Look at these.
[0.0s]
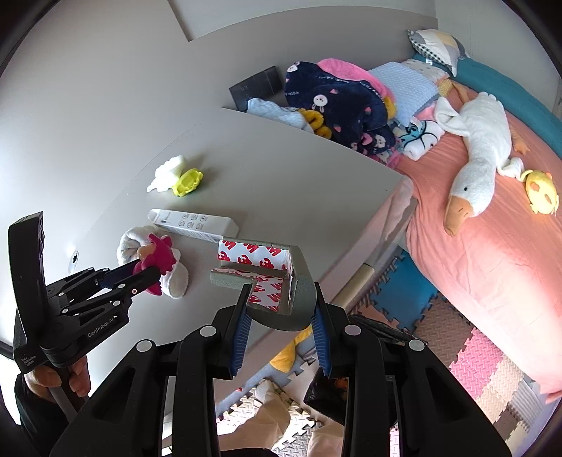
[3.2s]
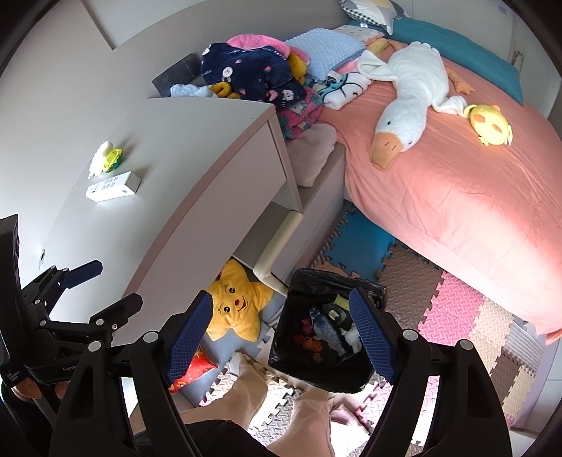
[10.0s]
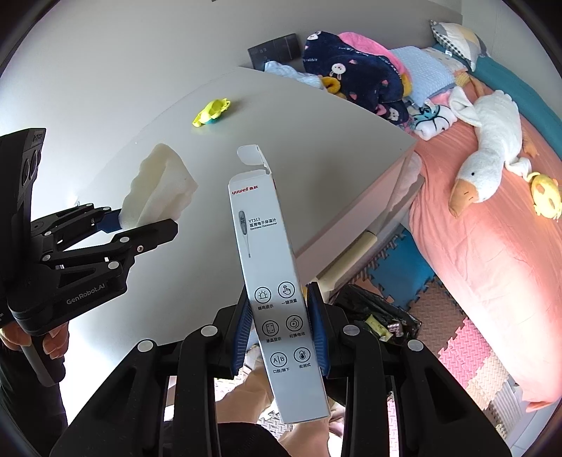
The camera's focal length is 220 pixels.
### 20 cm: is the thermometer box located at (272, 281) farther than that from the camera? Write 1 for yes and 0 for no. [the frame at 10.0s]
0

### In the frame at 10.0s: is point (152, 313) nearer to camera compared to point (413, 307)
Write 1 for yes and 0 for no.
1

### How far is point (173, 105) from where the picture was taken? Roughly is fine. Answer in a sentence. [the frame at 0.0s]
The image puts point (173, 105) at a depth of 41 cm.

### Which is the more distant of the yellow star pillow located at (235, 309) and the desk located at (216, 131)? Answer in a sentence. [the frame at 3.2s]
Between the yellow star pillow located at (235, 309) and the desk located at (216, 131), the more distant from the lens is the yellow star pillow.

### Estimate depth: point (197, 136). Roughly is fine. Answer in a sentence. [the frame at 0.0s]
Point (197, 136) is at a depth of 44 cm.

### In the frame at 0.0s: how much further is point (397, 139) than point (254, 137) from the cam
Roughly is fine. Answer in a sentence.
Point (397, 139) is more remote from the camera than point (254, 137) by 17 cm.

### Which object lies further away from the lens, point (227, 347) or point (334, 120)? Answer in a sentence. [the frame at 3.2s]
Of point (227, 347) and point (334, 120), the more remote from the camera is point (227, 347).

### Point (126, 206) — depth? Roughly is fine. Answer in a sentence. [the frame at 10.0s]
From where the picture was taken, point (126, 206) is about 14 cm away.

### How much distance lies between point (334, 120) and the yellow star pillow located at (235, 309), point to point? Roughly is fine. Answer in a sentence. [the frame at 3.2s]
Measured in 3D, the distance from point (334, 120) to the yellow star pillow located at (235, 309) is 79 cm.

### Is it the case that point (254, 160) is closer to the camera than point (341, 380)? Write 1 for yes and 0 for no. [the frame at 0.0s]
1

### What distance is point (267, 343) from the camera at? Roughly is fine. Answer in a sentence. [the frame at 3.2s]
From the lens, point (267, 343) is about 85 cm away.

